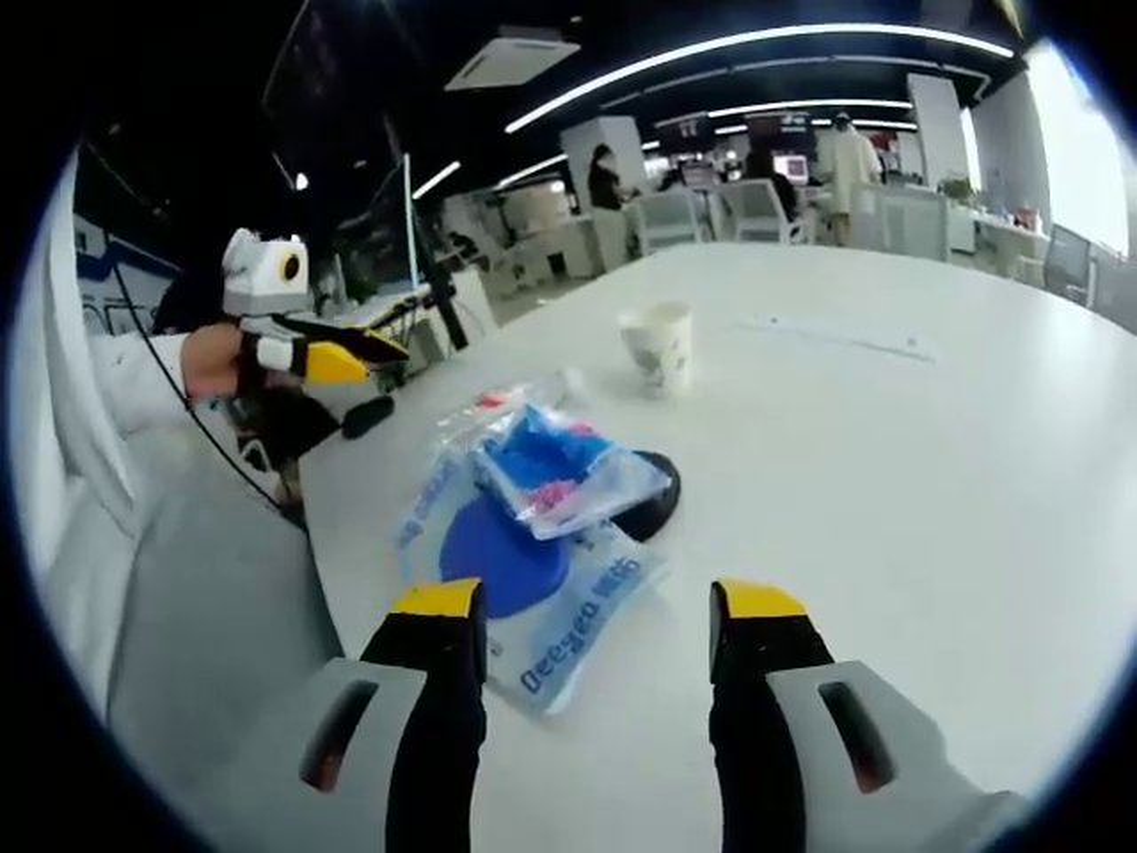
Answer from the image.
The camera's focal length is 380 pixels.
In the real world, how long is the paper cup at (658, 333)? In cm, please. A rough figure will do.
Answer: 9 centimetres
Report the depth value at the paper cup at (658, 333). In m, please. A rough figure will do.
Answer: 0.33 metres
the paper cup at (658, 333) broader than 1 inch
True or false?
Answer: true
